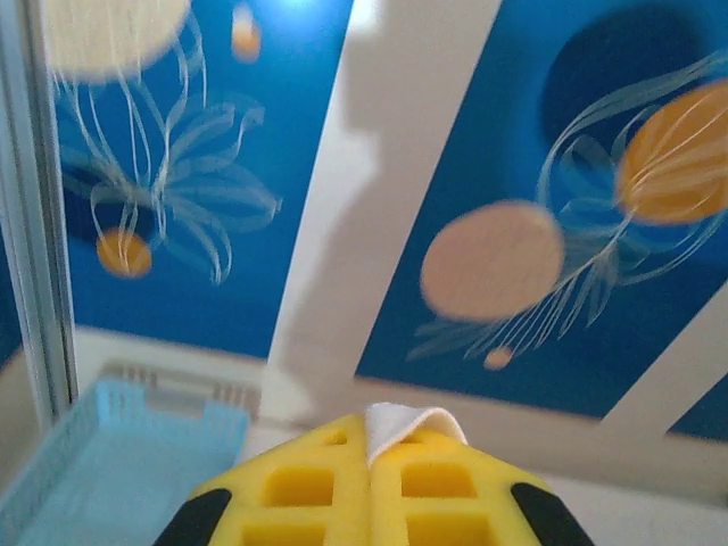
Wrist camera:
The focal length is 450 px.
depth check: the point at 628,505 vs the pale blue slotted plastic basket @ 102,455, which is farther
the point at 628,505
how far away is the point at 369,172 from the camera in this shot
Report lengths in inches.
~18.4 inches
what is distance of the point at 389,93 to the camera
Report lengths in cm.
~42.2 centimetres
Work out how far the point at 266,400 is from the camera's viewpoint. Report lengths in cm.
~66.1 centimetres
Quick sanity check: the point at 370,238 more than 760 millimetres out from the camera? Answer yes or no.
no
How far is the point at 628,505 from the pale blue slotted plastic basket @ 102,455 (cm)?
~82.3 centimetres
